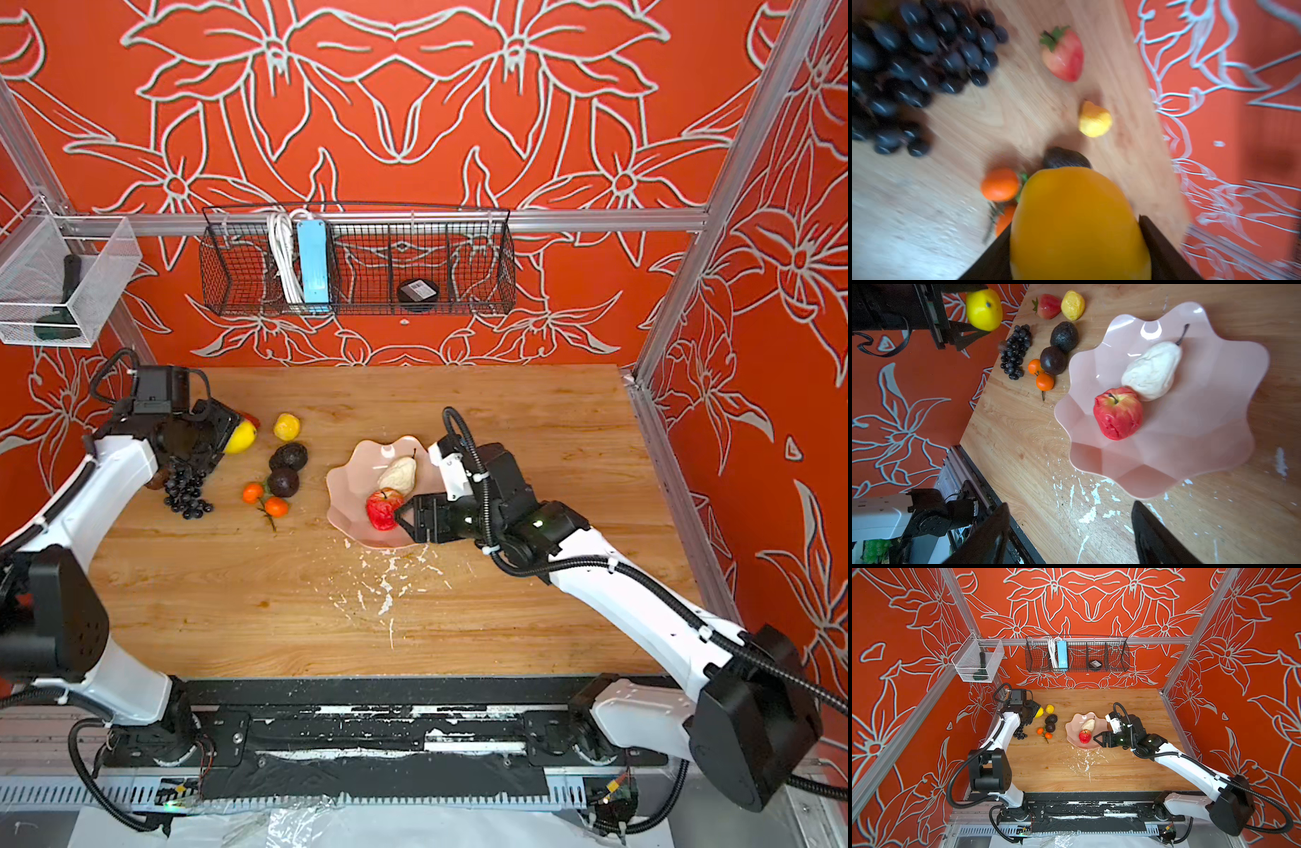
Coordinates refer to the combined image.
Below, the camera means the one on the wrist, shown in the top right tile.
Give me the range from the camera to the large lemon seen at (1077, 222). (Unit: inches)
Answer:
Its depth is about 2.6 in.
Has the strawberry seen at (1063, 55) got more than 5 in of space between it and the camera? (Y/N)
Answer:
Y
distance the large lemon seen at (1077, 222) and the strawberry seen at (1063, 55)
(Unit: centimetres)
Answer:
approx 19.5 cm
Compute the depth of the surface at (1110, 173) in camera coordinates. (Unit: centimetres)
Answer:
Around 36.4 cm.
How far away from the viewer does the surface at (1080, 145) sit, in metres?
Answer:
It's 0.301 m away.
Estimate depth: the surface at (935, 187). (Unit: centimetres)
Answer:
18.2 cm, roughly.
